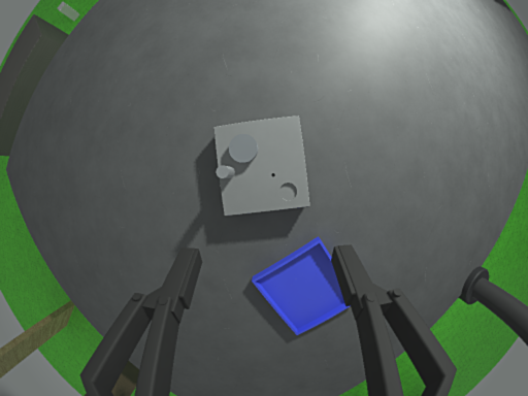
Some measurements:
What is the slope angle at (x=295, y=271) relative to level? approx. 0°
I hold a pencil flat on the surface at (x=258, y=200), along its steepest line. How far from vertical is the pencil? approx. 90°
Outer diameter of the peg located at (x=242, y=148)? approx. 0.03 m
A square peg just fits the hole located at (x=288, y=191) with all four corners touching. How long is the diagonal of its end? approx. 0.02 m
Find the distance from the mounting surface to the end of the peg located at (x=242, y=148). approx. 0.01 m
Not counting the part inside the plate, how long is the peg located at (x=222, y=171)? approx. 0.04 m
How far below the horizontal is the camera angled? approx. 84°
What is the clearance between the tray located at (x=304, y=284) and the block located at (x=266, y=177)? approx. 0.05 m
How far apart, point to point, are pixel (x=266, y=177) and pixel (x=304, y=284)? approx. 0.17 m
